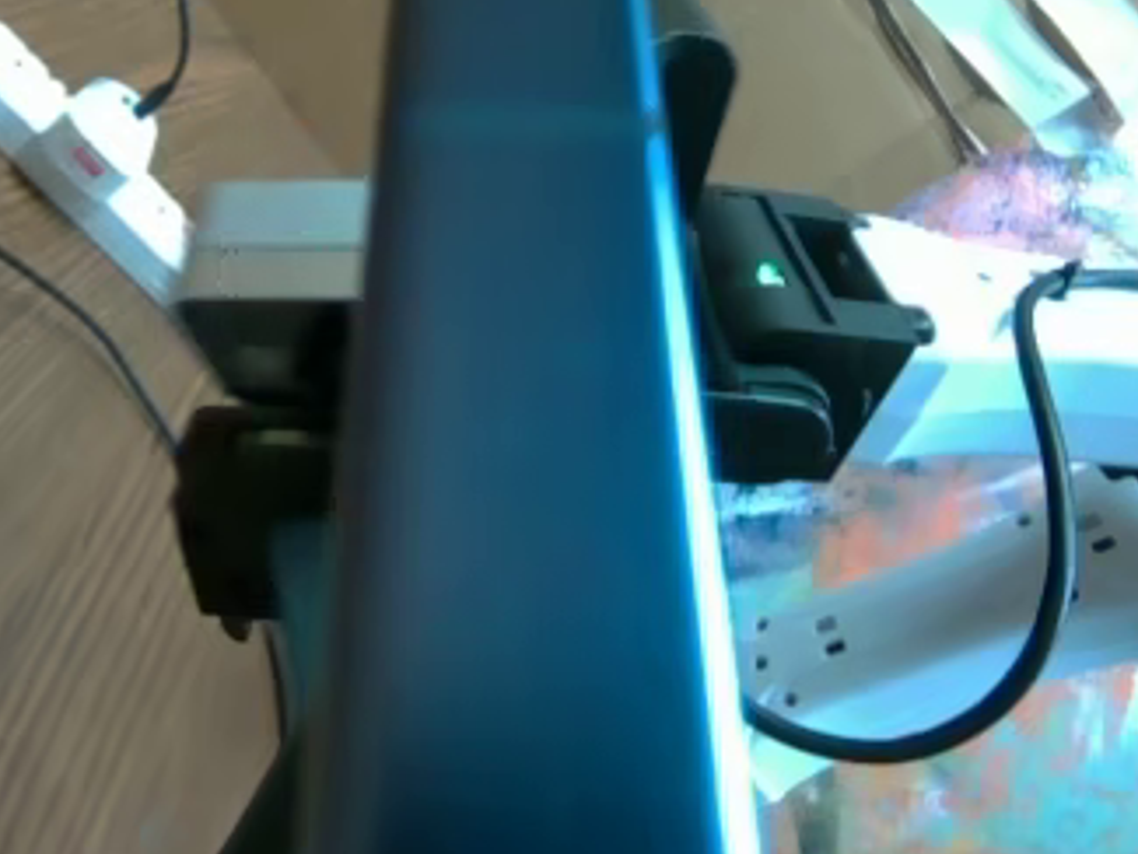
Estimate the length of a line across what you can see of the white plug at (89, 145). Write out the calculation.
Physical size ≈ 7.0 cm
Edges: (45, 191), (138, 95)
Apparent size = √((138 - 45)² + (191 - 95)²) = 134 px
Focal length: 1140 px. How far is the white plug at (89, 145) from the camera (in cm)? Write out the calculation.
Depth = focal length · physical size / apparent size = 1140 · 7.0 / 134 = 59.6 cm
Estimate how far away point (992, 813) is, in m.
1.196
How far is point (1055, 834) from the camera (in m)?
1.191
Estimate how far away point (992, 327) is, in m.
0.314
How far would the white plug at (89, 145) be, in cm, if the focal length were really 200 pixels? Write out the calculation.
Depth = focal length · physical size / apparent size = 200 · 7.0 / 134 = 10.4 cm
